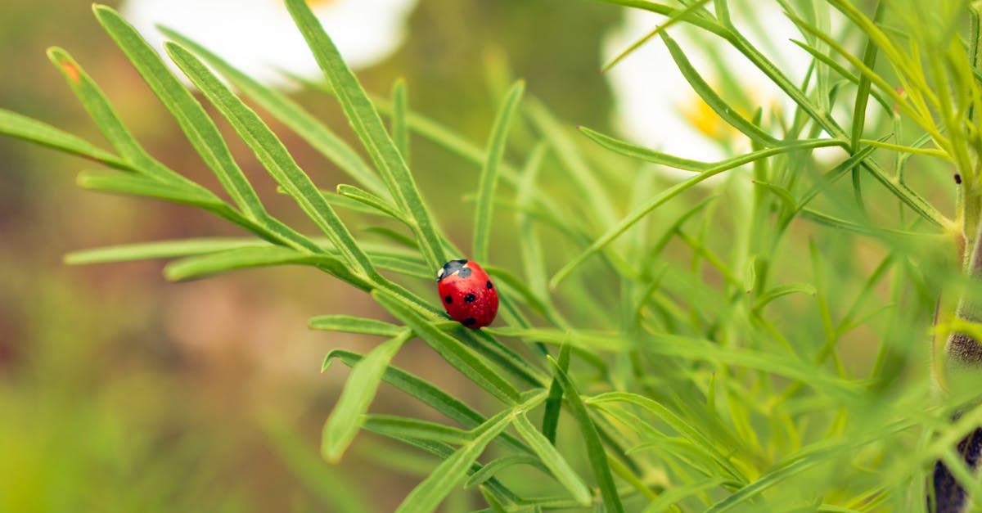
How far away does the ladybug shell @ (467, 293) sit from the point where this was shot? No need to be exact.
I'd say 11 centimeters.
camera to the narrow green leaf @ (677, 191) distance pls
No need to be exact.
Somewhere near 9 centimeters.
